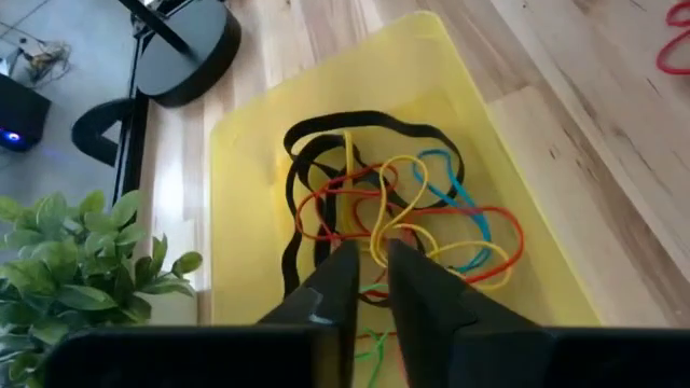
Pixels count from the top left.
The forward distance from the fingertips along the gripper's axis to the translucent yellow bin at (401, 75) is 17.5 cm.
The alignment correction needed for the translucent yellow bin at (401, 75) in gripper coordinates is 2.9 cm right and 5.2 cm up.
